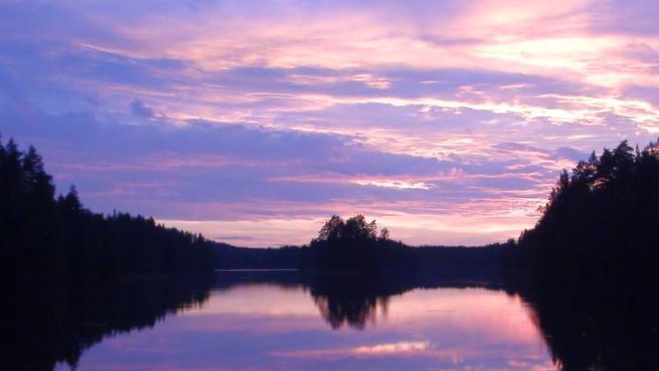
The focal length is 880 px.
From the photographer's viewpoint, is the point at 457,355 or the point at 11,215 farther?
the point at 11,215

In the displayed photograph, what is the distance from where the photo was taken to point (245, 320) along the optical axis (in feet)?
121

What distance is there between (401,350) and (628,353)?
19.5ft

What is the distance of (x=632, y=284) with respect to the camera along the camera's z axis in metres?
78.5

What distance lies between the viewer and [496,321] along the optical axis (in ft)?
114

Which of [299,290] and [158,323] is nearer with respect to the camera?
[158,323]

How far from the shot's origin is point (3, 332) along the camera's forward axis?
2983 cm

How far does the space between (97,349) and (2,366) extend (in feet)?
15.2

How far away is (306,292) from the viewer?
7167 cm

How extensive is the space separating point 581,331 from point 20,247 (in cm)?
5567

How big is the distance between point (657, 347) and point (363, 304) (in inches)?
1049

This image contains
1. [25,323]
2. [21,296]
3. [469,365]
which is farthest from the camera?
[21,296]

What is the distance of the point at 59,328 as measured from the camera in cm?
3189

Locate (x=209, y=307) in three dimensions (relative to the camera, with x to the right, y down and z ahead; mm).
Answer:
(-6431, 6570, 47272)

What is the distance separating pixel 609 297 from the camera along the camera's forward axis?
54.5 m

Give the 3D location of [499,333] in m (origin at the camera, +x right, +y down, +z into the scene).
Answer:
(5.68, 4.92, 29.14)

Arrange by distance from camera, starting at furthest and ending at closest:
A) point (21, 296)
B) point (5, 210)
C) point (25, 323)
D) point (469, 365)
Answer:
1. point (5, 210)
2. point (21, 296)
3. point (25, 323)
4. point (469, 365)

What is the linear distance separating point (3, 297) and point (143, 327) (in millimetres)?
24850

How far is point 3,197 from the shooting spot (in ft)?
246

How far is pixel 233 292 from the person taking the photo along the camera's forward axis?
7235cm

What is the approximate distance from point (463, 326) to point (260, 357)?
443 inches

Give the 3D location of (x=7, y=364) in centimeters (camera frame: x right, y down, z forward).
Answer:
(-766, 426, 2094)

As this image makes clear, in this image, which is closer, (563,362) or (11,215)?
(563,362)
